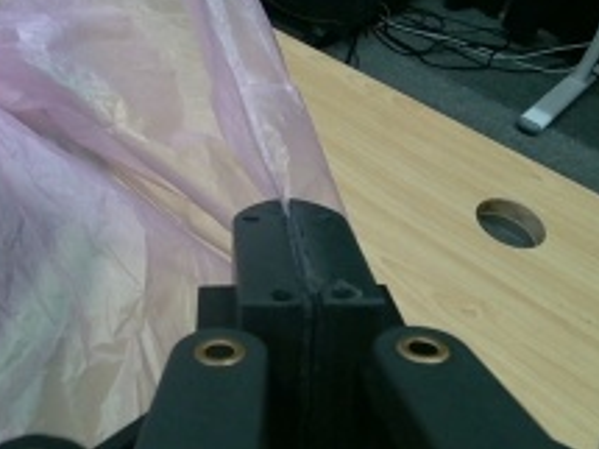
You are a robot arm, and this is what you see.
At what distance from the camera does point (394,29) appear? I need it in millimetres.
2038
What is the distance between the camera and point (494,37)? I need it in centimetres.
210.1
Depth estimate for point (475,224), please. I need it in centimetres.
44.2
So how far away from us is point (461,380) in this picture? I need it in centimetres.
6.6
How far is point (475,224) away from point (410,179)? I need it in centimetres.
5.7
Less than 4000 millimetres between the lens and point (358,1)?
Yes.
